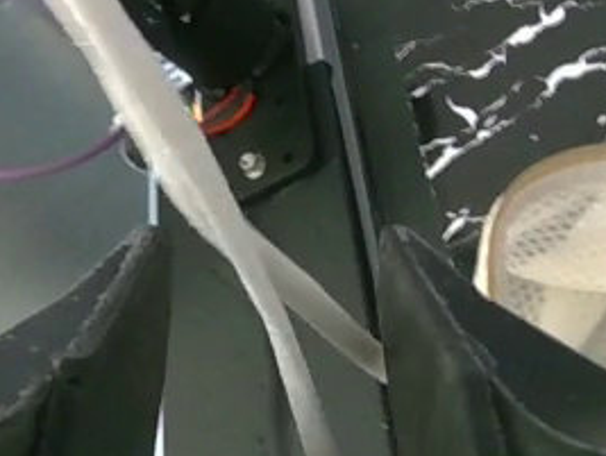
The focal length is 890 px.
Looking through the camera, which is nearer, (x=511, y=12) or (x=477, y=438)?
(x=477, y=438)

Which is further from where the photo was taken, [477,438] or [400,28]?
[400,28]

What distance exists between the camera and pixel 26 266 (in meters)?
0.573

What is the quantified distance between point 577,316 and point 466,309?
9.27 inches

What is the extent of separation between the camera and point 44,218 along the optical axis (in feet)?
1.912

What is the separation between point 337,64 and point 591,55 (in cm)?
14.6

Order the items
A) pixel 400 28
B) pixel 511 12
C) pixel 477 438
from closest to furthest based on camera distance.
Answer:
pixel 477 438, pixel 511 12, pixel 400 28

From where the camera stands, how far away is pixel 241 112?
48.9 cm

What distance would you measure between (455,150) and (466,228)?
0.133 ft

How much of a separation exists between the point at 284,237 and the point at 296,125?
6.0 centimetres

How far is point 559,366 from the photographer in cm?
8.9

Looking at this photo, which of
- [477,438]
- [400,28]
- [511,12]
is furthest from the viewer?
[400,28]

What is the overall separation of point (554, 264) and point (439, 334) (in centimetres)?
23.5

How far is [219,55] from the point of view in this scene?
0.475 metres

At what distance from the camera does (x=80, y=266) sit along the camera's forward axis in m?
0.538

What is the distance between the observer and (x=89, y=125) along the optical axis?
59.8 cm

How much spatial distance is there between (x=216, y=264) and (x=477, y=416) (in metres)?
0.398

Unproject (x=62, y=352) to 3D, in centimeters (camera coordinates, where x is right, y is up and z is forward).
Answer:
(-2.4, -1.3, 9.1)

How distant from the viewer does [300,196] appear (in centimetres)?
45.4

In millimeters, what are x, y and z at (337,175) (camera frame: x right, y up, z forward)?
(17, 27, 445)

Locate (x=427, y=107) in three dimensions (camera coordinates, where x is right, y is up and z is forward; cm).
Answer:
(6.1, 5.9, 43.2)

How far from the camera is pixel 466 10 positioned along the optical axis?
44.3 cm

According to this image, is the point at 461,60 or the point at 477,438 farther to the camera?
the point at 461,60
